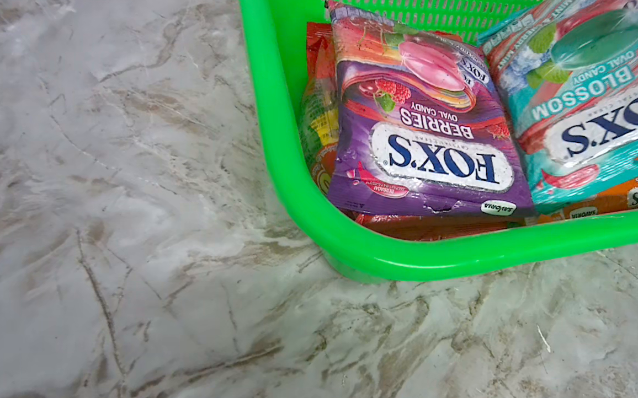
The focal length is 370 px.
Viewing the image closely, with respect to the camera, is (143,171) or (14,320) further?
(143,171)

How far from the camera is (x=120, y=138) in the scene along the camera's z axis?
27.8cm

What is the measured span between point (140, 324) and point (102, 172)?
0.102 metres

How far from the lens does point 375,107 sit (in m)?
0.209

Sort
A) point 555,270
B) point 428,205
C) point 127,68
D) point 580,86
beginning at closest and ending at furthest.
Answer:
point 428,205, point 580,86, point 555,270, point 127,68

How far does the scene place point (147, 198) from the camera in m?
0.255

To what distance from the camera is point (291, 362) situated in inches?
8.17

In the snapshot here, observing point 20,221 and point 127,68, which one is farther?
point 127,68

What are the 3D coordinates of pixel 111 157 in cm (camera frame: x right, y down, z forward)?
(-13.3, -2.3, 26.9)

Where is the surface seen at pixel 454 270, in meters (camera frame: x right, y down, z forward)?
(0.056, 0.028, 0.144)

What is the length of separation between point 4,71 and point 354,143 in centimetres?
25.7

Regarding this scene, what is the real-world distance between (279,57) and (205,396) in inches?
6.60

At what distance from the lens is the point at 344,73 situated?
8.58 inches

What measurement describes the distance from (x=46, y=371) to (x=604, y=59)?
35.5 centimetres

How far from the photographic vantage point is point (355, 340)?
217mm

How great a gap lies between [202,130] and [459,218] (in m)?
0.192

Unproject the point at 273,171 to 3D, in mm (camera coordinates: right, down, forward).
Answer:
(-18, -10, 163)

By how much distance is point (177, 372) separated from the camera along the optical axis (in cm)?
20.0

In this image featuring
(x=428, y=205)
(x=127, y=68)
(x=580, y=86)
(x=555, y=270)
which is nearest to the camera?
(x=428, y=205)

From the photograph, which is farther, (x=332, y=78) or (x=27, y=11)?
(x=27, y=11)

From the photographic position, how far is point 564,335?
23.2 centimetres

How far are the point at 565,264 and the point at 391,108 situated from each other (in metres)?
0.185

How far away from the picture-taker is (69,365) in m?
0.199
